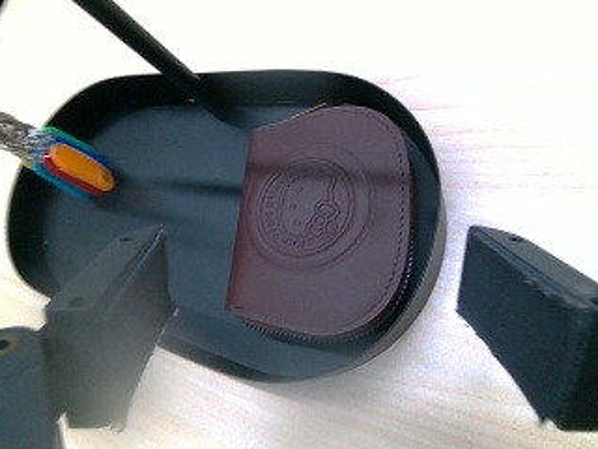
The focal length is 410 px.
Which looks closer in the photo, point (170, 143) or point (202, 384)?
point (202, 384)

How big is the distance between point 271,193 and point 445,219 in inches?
3.12

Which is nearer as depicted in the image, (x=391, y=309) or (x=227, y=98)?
(x=391, y=309)

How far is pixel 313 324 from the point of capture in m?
0.169

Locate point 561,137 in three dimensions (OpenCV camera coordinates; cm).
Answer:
(11.2, -3.7, 17.9)

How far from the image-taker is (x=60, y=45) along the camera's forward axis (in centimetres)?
37.5

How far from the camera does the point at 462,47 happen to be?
0.685 ft

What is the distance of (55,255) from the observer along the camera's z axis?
0.288 meters

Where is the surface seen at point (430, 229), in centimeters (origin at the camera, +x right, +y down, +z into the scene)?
(5.9, 0.2, 18.5)

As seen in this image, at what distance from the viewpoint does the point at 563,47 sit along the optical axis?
190mm

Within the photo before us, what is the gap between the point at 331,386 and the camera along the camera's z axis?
18.5 centimetres

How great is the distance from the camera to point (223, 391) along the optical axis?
0.204m

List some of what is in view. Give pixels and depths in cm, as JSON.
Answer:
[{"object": "tray", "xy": [32, 249], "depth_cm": 28.0}, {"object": "dark brown leather pouch", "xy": [326, 219], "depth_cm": 18.0}]

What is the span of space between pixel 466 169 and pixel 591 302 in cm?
13.2

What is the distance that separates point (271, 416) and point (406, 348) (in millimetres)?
71

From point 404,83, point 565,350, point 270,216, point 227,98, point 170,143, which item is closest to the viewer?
point 565,350

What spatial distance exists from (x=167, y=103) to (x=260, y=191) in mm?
134

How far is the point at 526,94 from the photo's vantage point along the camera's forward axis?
0.190 meters
